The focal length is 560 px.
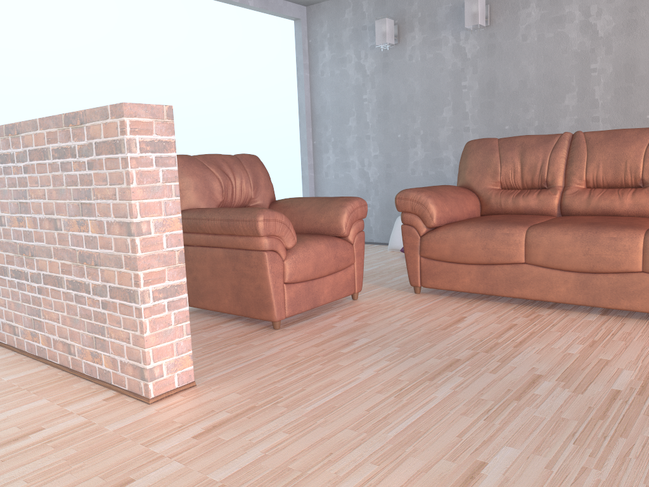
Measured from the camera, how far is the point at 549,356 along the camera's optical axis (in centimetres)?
231

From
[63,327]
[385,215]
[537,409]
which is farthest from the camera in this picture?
[385,215]

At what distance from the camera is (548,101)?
4.50 meters

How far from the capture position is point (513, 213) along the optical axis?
11.9 ft

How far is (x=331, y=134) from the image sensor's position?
5.89m

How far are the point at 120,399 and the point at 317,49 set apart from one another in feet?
15.3

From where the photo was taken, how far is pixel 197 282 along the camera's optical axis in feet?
10.2

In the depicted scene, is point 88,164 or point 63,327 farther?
point 63,327

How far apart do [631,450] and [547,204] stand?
216 cm

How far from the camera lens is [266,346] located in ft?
8.55

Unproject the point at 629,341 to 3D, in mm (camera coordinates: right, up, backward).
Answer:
(1334, -428, -2457)

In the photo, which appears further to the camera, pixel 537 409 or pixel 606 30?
pixel 606 30

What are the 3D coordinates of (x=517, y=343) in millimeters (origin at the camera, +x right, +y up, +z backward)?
(858, -444, -2498)

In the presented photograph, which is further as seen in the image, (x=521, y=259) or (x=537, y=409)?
(x=521, y=259)

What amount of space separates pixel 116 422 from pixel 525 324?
1.91 meters

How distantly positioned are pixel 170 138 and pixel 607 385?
70.8 inches

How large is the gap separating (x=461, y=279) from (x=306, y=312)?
923 millimetres

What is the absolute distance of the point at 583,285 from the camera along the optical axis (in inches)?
113

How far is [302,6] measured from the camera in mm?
5829

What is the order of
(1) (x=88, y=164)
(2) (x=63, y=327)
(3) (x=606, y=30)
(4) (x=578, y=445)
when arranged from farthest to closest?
(3) (x=606, y=30)
(2) (x=63, y=327)
(1) (x=88, y=164)
(4) (x=578, y=445)

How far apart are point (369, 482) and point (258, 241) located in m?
1.49

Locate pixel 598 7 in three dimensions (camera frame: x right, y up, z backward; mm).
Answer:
(2045, 1756, -4192)

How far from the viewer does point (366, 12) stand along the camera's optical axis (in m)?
5.44
